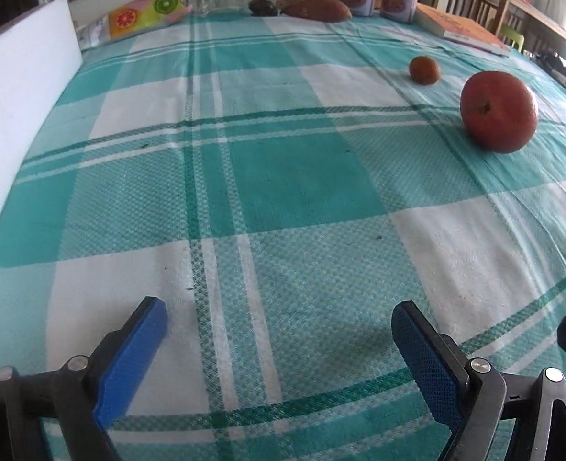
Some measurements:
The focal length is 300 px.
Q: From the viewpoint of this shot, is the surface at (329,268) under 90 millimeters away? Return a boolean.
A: false
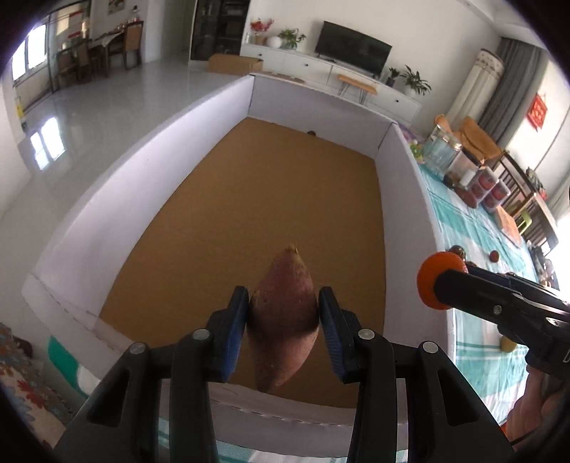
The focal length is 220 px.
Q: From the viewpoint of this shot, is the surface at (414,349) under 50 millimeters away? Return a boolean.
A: false
